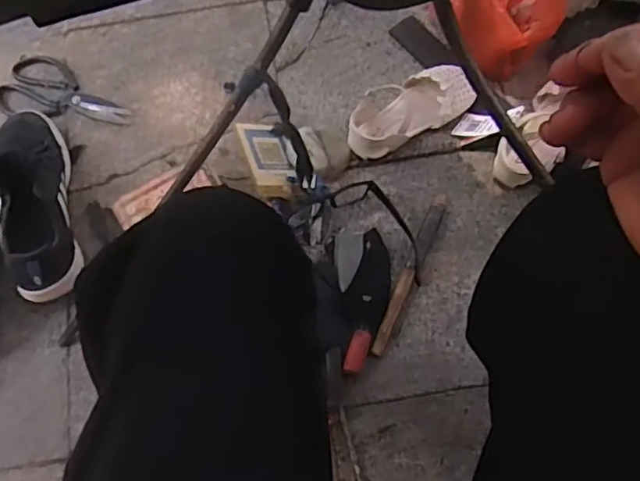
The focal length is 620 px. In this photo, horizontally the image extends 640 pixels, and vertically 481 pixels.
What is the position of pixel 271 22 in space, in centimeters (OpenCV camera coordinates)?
(-6.9, -30.8, 86.8)

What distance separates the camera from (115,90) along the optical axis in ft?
2.783

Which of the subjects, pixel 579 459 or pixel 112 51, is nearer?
pixel 579 459

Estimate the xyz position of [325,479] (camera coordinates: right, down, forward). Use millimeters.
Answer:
(3, 139, 358)

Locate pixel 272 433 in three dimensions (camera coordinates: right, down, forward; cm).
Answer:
(-2.4, 9.6, 30.5)

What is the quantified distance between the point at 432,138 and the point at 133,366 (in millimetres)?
572

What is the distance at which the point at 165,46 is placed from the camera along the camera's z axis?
2.846 feet

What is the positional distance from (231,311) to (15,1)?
198 millimetres

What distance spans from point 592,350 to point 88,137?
0.706 metres

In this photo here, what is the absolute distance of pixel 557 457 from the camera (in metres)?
0.305

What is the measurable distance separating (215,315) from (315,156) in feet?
1.546

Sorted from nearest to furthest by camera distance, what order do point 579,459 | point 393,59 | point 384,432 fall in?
point 579,459, point 384,432, point 393,59

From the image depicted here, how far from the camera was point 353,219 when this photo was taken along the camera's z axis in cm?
76.0

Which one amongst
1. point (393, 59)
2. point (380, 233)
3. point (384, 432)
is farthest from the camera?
point (393, 59)

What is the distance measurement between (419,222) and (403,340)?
0.475 feet

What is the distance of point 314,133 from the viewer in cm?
77.1

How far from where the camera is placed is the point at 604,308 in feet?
0.984

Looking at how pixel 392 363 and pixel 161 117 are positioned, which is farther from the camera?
pixel 161 117

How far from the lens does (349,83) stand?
827 mm

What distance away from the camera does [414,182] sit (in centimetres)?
77.4

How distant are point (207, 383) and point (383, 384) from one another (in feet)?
1.382

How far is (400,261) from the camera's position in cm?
73.5
